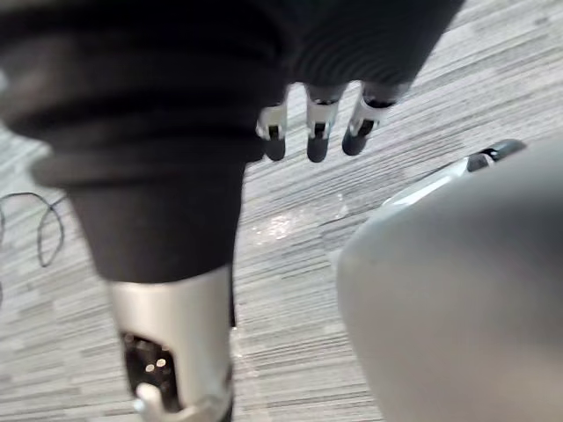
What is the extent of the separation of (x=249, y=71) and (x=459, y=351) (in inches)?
7.70

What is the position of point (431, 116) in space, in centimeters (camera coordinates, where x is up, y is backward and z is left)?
(20.7, -52.6, -31.1)

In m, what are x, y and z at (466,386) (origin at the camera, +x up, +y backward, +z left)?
(-0.103, -0.163, -0.119)

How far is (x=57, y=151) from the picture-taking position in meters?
0.061

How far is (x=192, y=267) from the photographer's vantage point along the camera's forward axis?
5.1 centimetres

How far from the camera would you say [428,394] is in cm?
18.2

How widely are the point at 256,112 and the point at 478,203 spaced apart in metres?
0.169

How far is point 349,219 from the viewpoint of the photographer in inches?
21.82

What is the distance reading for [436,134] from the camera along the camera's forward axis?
52.0cm

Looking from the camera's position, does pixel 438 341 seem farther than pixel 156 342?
Yes

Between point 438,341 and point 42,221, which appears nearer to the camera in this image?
point 438,341

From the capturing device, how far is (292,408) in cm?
55.5

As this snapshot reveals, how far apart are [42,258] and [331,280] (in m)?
0.967

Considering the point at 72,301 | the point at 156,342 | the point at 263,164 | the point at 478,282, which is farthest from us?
the point at 72,301

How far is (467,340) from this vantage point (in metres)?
0.160

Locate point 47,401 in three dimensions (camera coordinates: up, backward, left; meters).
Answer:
(-0.575, -0.823, 0.720)

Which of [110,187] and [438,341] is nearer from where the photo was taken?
[110,187]

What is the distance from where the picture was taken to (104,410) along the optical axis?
0.736 meters

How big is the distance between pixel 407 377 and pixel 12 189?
137.6cm

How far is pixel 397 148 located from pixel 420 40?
498 millimetres

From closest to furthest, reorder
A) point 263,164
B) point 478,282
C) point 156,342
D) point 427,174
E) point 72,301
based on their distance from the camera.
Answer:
point 156,342, point 478,282, point 427,174, point 263,164, point 72,301

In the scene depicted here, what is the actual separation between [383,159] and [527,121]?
25.2 centimetres

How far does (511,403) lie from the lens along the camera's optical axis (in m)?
0.148
